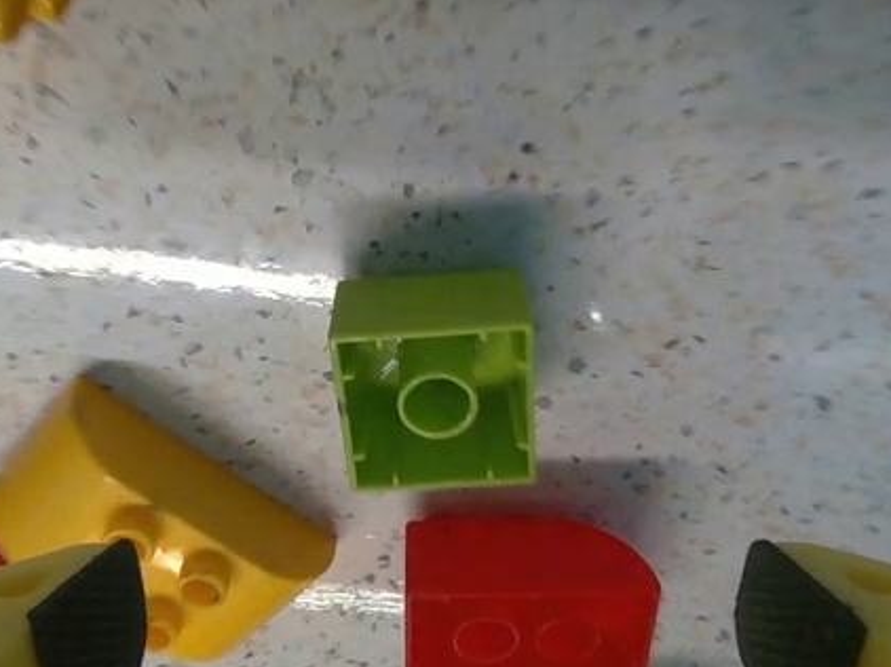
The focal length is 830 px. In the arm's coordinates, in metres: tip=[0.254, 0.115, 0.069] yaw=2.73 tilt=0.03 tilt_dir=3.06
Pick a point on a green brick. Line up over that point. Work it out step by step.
Green brick: at (431, 378)
Where the gripper would land: (430, 372)
Error right in the picture ≈ 0.000 m
Error up in the picture ≈ -0.001 m
Picture right, in the arm's axes = (cos(yaw), sin(yaw)) = (cos(2.73), sin(2.73)) = (-0.916, 0.400)
Picture up, in the arm's axes = (-sin(yaw), cos(yaw)) = (-0.400, -0.916)
Move = error right × picture right + error up × picture up = 0.000 × (-0.916, 0.400) + (-0.001) × (-0.400, -0.916) = (0.000, 0.001) m
Target = tip + move = (0.254, 0.115) + (0.000, 0.001) = (0.254, 0.116) m
Distance to move = √(0.000² + 0.001²) = 0.001 m
Lined up before the move (within 0.02 m)? 0.001 < 0.02, so yes
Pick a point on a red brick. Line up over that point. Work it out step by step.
Red brick: at (533, 606)
Where the gripper would land: (430, 372)
Error right in the picture ≈ 0.019 m
Error up in the picture ≈ -0.053 m
Picture right, in the arm's axes = (cos(yaw), sin(yaw)) = (cos(2.73), sin(2.73)) = (-0.916, 0.400)
Picture up, in the arm's axes = (-sin(yaw), cos(yaw)) = (-0.400, -0.916)
Move = error right × picture right + error up × picture up = 0.019 × (-0.916, 0.400) + (-0.053) × (-0.400, -0.916) = (0.004, 0.056) m
Target = tip + move = (0.254, 0.115) + (0.004, 0.056) = (0.258, 0.171) m
Distance to move = √(0.004² + 0.056²) = 0.056 m
Lined up before the move (within 0.02 m)? 0.056 ≥ 0.02, so no
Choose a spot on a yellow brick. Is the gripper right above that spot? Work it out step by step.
Yellow brick: at (159, 522)
Where the gripper would land: (430, 372)
Error right in the picture ≈ -0.049 m
Error up in the picture ≈ -0.032 m
Picture right, in the arm's axes = (cos(yaw), sin(yaw)) = (cos(2.73), sin(2.73)) = (-0.916, 0.400)
Picture up, in the arm's axes = (-sin(yaw), cos(yaw)) = (-0.400, -0.916)
Move = error right × picture right + error up × picture up = -0.049 × (-0.916, 0.400) + (-0.032) × (-0.400, -0.916) = (0.058, 0.010) m
Target = tip + move = (0.254, 0.115) + (0.058, 0.010) = (0.312, 0.125) m
Distance to move = √(0.058² + 0.010²) = 0.059 m
Lined up (within 0.02 m)? 0.059 ≥ 0.02, so no
